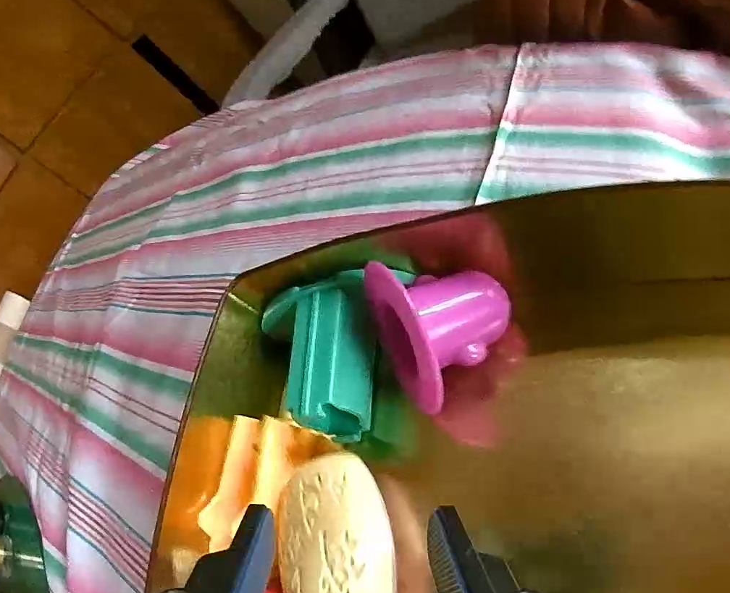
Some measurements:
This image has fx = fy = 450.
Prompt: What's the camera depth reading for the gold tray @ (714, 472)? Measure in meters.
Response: 0.109 metres.

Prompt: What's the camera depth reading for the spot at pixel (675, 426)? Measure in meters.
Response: 0.125 metres.

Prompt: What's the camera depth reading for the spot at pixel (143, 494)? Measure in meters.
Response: 0.231 metres.

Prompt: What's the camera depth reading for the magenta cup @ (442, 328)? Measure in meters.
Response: 0.146 metres.

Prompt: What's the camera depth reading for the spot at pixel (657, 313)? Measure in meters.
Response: 0.147 metres.

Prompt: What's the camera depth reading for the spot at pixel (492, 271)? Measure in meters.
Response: 0.169 metres.

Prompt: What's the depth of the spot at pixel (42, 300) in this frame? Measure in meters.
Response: 0.570 metres.

